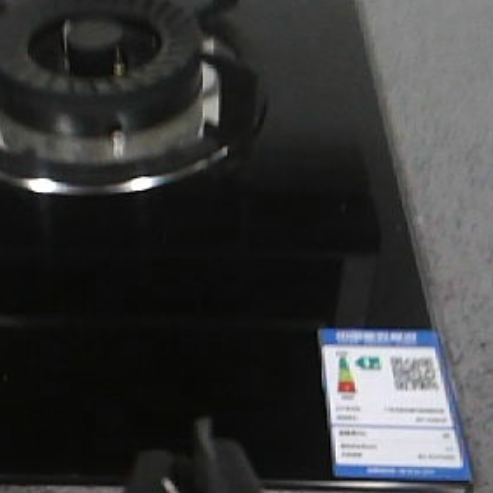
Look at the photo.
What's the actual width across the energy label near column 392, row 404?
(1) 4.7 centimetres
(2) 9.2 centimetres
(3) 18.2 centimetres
(1) 4.7 centimetres
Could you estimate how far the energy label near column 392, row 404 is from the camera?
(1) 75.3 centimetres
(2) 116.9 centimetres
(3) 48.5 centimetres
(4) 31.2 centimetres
(4) 31.2 centimetres
